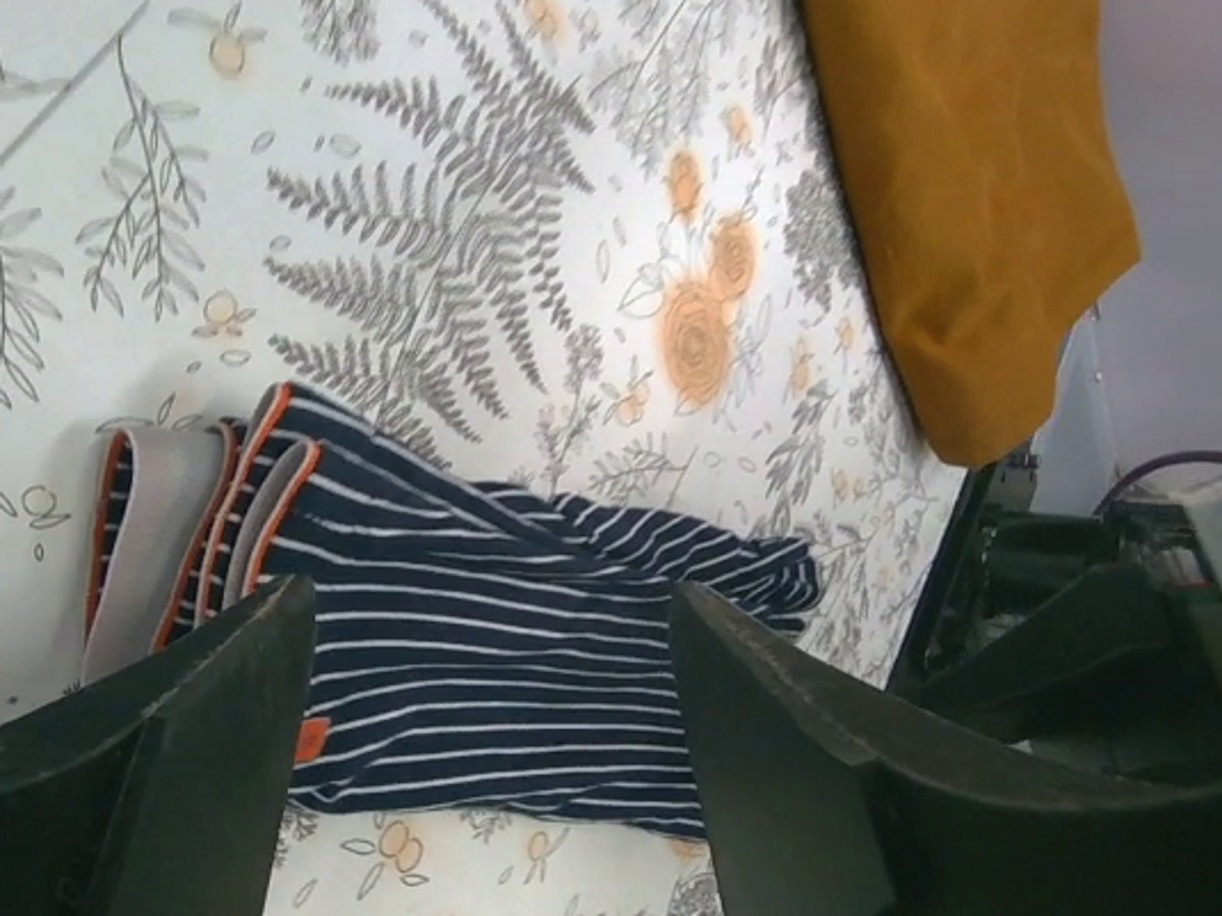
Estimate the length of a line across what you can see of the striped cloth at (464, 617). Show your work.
True span ≈ 8.9 cm
Edges: (405, 808), (505, 485)
Span in the image = sqrt((505 - 405)^2 + (808 - 485)^2) = 338 px
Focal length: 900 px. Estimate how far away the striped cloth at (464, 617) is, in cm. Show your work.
Depth = focal length * true span / span in the image = 900 * 8.9 / 338 = 23.7 cm
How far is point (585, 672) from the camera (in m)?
0.267
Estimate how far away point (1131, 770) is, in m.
0.205
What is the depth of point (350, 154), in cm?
21.9
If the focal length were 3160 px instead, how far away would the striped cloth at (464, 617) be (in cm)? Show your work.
Depth = focal length * true span / span in the image = 3160 * 8.9 / 338 = 83.2 cm
